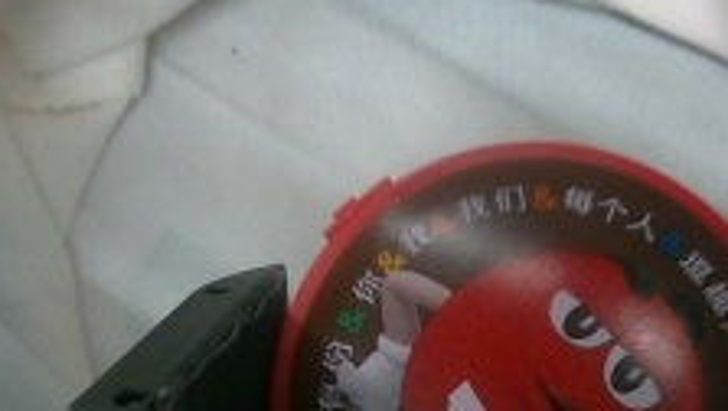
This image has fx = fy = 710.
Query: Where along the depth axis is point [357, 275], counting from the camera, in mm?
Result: 85
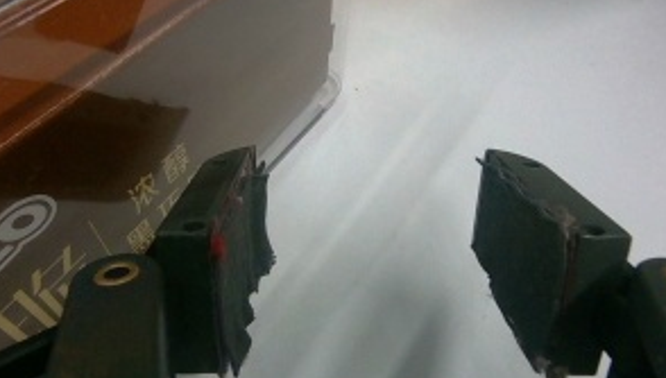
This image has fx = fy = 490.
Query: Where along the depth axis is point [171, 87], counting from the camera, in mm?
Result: 90
